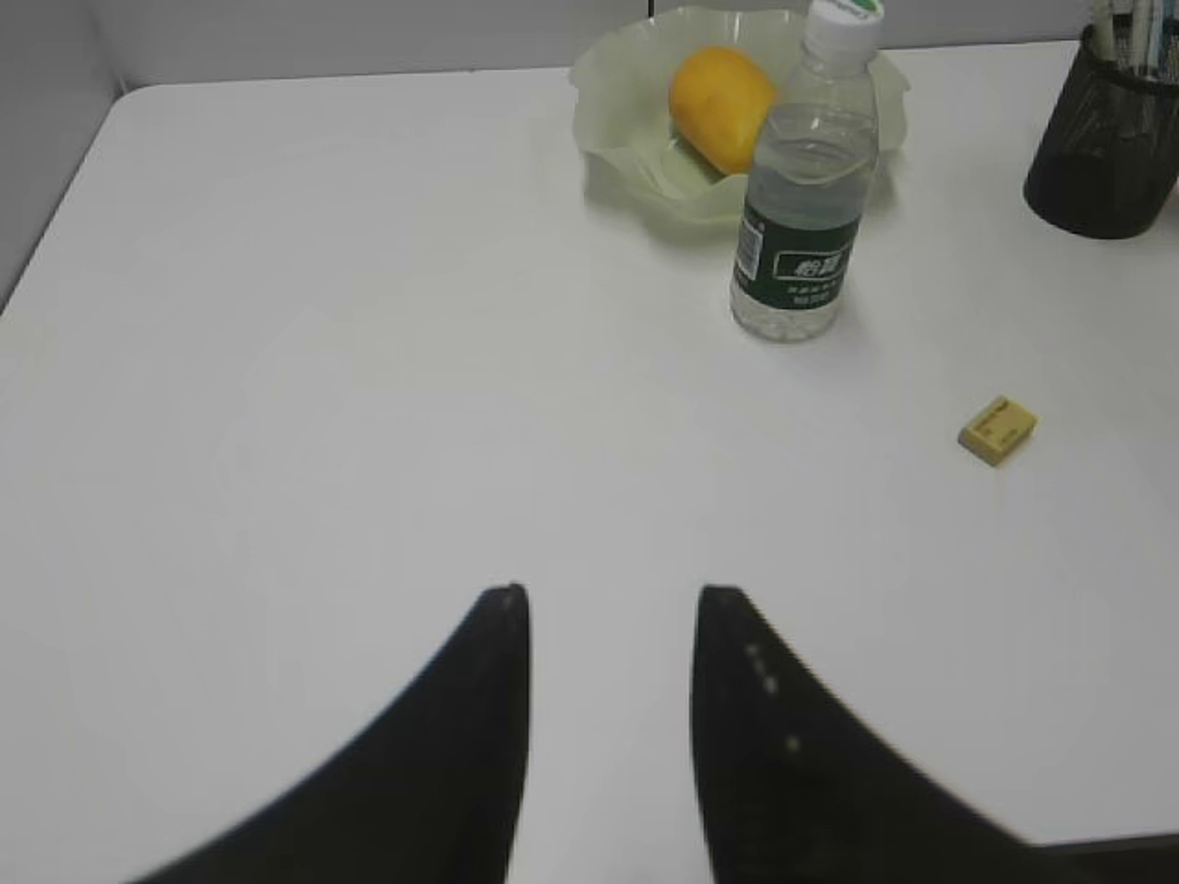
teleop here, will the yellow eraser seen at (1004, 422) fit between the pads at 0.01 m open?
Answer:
No
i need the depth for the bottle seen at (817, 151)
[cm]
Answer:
41.2 cm
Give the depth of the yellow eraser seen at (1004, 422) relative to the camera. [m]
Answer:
0.438 m
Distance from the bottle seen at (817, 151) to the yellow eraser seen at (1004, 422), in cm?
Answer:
15.8 cm
